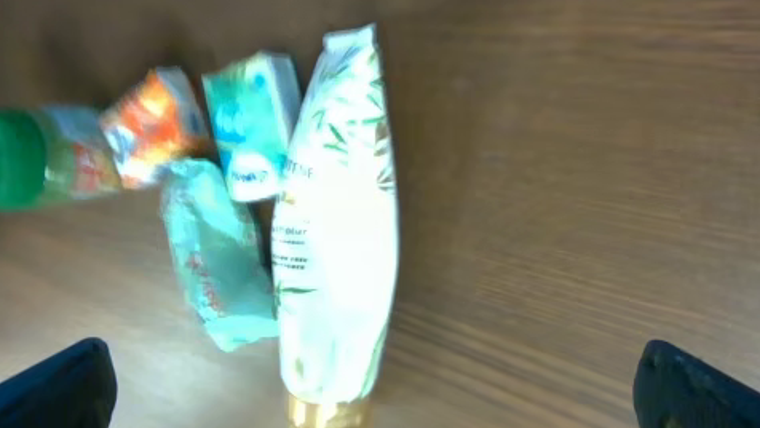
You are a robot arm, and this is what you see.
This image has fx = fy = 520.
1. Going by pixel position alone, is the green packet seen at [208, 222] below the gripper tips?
no
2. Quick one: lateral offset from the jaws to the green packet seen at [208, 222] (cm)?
left by 9.4 centimeters
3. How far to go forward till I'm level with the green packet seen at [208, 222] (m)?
roughly 0.190 meters
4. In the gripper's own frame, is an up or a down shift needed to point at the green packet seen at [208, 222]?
down
